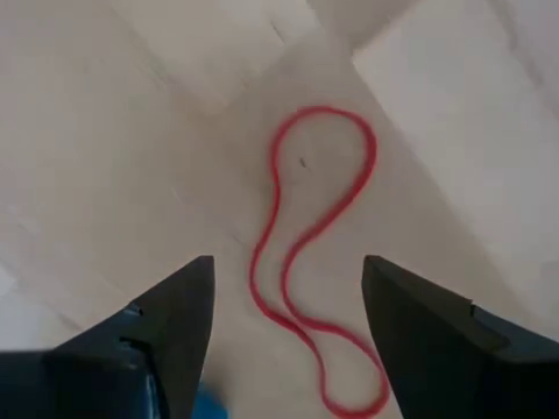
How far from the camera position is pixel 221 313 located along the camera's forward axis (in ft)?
0.27

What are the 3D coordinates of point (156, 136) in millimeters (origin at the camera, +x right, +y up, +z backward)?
(-43, 25, -130)

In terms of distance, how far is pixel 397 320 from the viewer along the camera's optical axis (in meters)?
0.08

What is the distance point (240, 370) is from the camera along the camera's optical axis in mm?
161

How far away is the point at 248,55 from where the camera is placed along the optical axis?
125 millimetres

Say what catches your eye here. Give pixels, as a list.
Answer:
- thin red rubber band (303,240)

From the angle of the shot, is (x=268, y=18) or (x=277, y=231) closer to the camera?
(x=268, y=18)

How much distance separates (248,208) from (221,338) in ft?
0.21

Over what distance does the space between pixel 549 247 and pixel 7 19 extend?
210 mm

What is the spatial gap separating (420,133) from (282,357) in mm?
105

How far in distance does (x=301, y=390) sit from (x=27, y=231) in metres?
0.13

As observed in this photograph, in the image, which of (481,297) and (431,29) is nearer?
(431,29)

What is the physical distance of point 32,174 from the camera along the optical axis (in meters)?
0.13

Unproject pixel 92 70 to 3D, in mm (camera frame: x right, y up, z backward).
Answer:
(-62, 46, -122)

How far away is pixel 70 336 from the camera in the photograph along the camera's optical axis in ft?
0.50

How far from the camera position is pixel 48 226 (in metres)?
0.14

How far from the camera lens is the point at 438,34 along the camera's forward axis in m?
0.13
